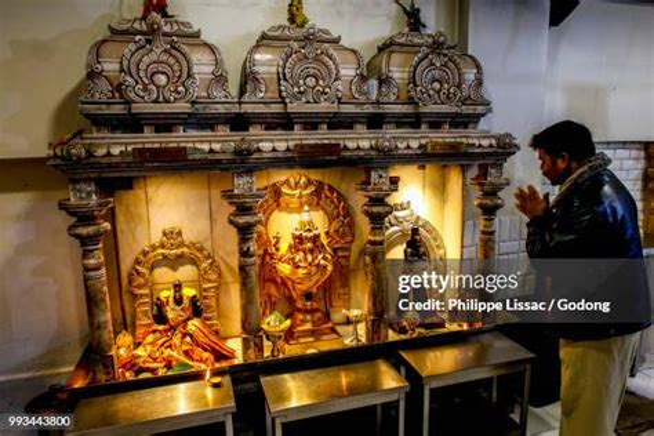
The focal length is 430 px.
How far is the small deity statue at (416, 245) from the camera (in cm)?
350.4
